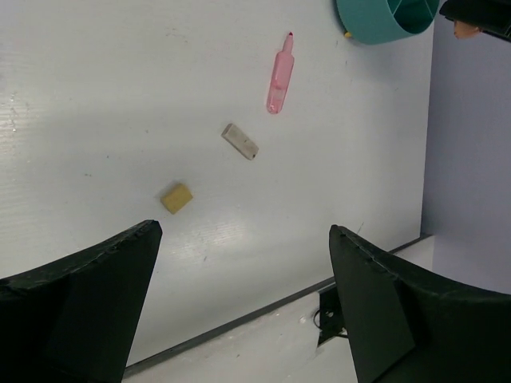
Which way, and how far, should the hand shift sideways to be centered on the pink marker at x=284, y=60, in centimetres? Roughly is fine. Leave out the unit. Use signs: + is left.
-4
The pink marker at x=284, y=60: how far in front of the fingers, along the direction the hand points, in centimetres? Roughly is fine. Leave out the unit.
33
